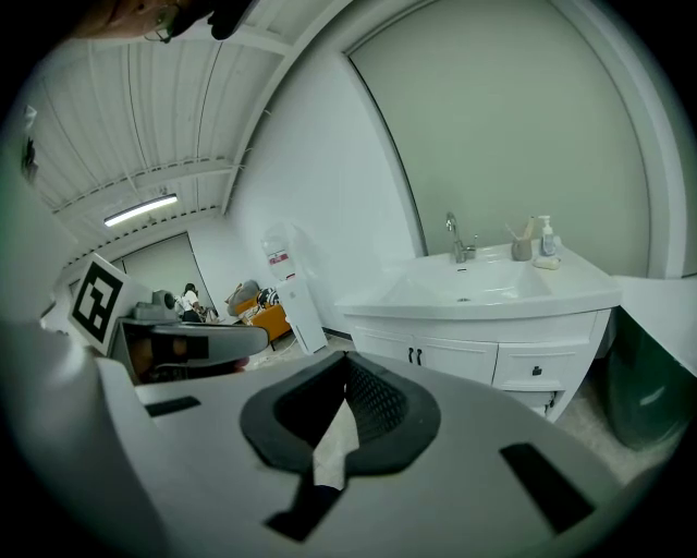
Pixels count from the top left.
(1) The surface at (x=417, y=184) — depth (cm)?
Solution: 91 centimetres.
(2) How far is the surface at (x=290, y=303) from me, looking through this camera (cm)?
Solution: 162 centimetres.
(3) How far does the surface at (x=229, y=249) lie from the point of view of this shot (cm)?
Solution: 360 centimetres.
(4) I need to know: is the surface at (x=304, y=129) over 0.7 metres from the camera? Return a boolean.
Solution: True
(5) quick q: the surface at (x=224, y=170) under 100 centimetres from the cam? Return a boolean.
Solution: False
